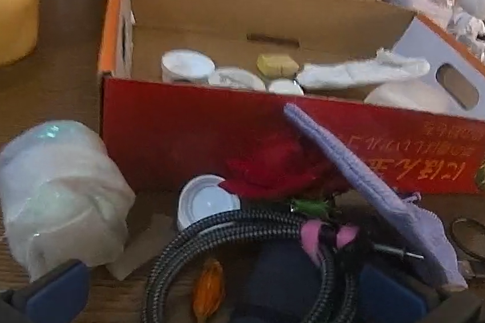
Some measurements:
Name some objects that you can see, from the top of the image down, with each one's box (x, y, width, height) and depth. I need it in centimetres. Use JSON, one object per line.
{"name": "white cloth", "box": [296, 49, 134, 41], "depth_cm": 33.7}
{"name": "white round lid", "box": [161, 49, 54, 31], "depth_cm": 32.6}
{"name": "white round lid", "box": [268, 79, 36, 16], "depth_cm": 33.6}
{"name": "purple cloth strip", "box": [284, 102, 182, 186], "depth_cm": 13.3}
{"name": "red fabric flower", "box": [220, 132, 129, 68], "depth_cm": 18.9}
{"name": "white round lid", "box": [176, 175, 65, 56], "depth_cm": 21.2}

